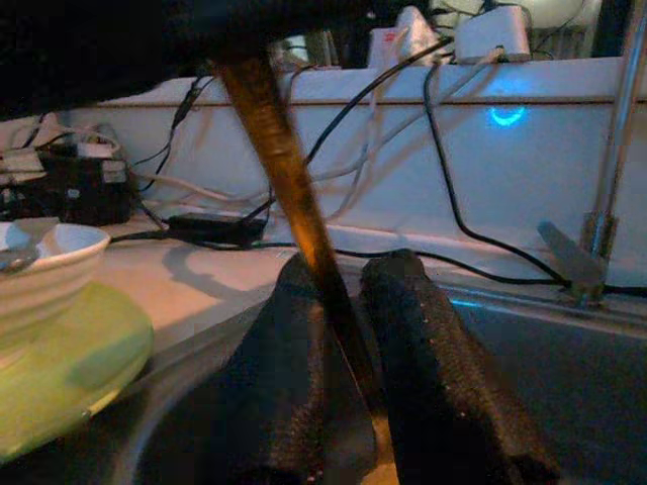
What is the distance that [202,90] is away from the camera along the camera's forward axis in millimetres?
591

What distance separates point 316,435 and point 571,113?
0.450m

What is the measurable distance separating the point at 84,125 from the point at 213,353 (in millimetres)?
686

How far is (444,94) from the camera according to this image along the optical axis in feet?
1.301

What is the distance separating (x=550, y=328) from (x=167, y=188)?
0.585 m

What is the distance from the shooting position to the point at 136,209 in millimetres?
695

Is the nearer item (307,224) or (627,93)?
(307,224)

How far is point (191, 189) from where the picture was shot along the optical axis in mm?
653

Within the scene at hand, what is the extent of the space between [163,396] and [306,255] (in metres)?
0.190

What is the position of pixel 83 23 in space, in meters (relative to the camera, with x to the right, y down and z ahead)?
(-0.036, -0.032, 0.062)

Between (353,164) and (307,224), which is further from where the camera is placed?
(353,164)

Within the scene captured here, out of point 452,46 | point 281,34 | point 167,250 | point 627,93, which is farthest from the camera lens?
point 167,250

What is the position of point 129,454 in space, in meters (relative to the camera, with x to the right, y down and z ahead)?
(-0.086, 0.099, 0.182)

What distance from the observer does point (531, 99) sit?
412 mm

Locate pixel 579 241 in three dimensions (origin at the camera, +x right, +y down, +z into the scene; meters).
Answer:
(0.256, 0.007, 0.398)

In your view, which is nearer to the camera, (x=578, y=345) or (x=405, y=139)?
(x=578, y=345)

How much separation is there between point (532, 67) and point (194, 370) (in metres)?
0.412

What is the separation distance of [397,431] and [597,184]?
431 mm

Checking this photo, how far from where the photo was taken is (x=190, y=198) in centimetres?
66.2

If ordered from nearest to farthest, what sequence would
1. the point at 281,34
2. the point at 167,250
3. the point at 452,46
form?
the point at 281,34 < the point at 452,46 < the point at 167,250

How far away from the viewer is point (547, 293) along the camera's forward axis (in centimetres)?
41.9

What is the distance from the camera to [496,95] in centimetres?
42.4

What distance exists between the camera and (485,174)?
17.73 inches
